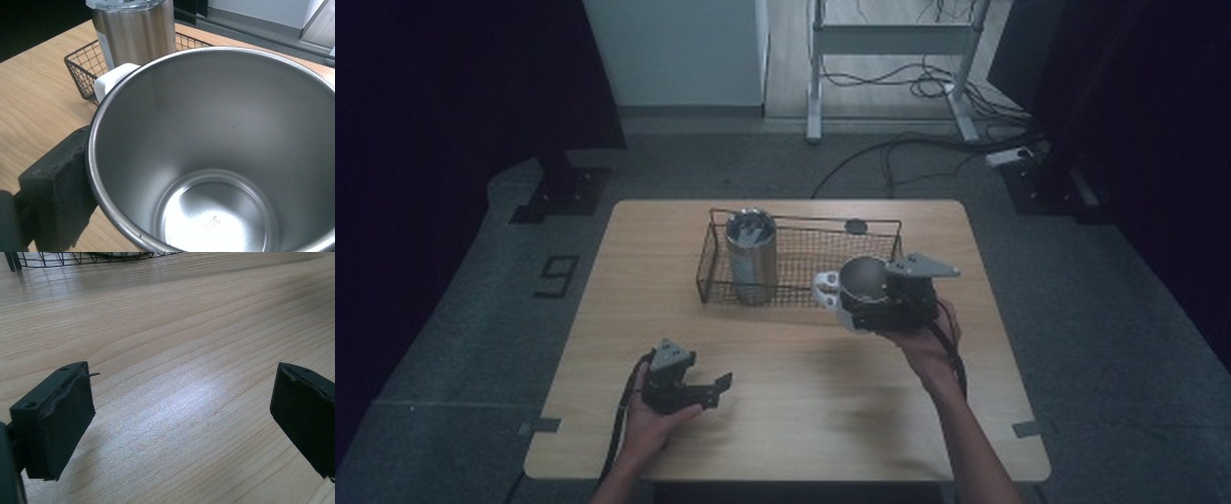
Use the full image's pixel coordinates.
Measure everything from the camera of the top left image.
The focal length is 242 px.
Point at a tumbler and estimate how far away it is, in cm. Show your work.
Pixel: (131, 23)
Endpoints: (96, 28), (173, 23)
Size in the image = √((173 − 96)² + (28 − 23)²) = 77 px
True size ≈ 8.0 cm
Depth = focal length × true size ÷ size in the image = 242 × 8.0 ÷ 77 = 25.1 cm
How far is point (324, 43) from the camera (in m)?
1.669
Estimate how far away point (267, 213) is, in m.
0.103
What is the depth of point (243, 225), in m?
0.101
